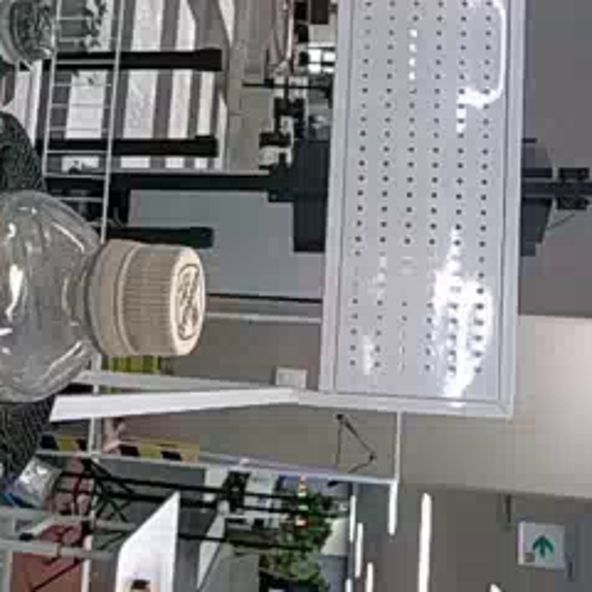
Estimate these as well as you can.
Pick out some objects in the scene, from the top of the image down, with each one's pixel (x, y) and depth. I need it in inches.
1. white perforated panel: [423, 275]; 21.4 in
2. green exit sign: [541, 546]; 109.0 in

